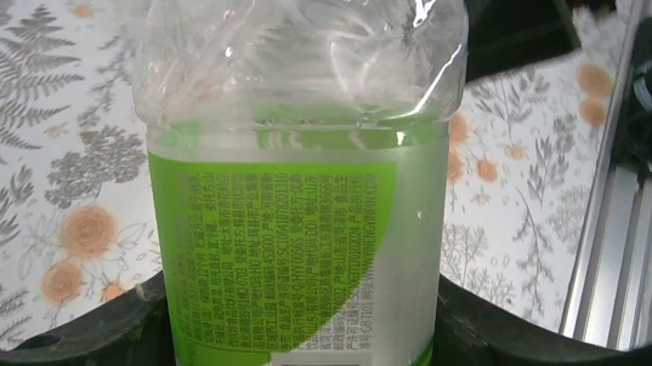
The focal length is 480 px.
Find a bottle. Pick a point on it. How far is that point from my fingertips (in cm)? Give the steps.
Where the fingertips would meet: at (303, 253), depth: about 14.9 cm
Bottle: at (299, 74), depth: about 6.6 cm
Ahead = object depth - fingertip depth = 6.6 - 14.9 = -8.3 cm
Right of the fingertips: about -0.1 cm
Down from the fingertips: about -3.5 cm
Distance = sqrt(ahead^2 + right^2 + down^2) = sqrt((-8.3)^2 + (-0.1)^2 + (-3.5)^2) = 9.0 cm
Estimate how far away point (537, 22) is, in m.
0.22
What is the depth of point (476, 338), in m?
0.07
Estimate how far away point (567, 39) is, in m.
0.22
